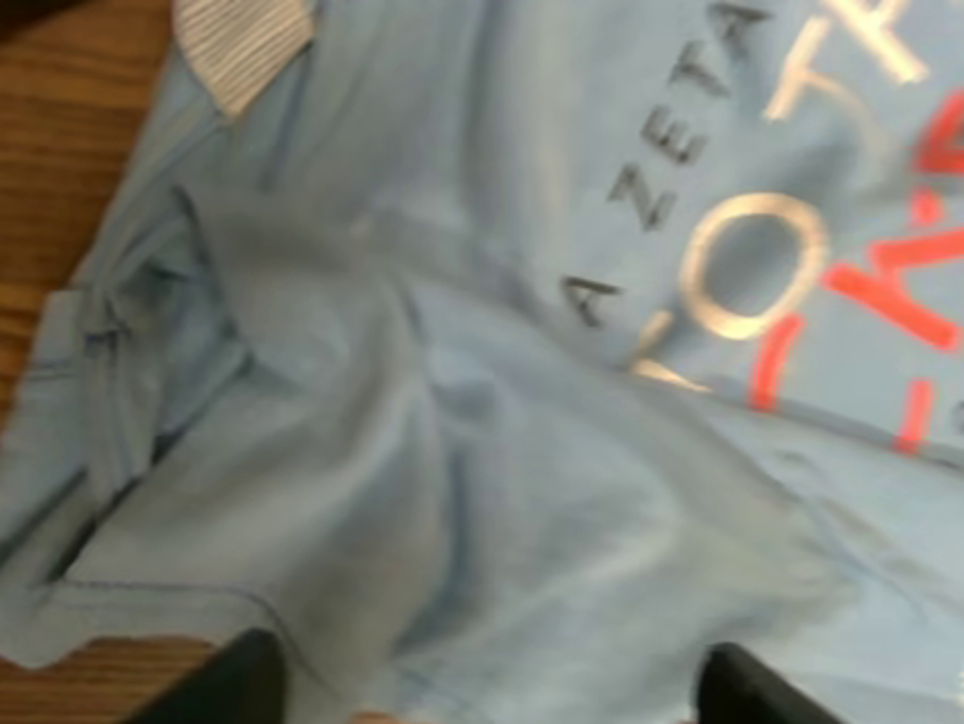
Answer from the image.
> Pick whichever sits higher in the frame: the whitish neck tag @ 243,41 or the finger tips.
the whitish neck tag @ 243,41
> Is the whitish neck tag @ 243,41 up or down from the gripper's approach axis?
up
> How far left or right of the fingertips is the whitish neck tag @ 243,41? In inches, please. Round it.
left: 2
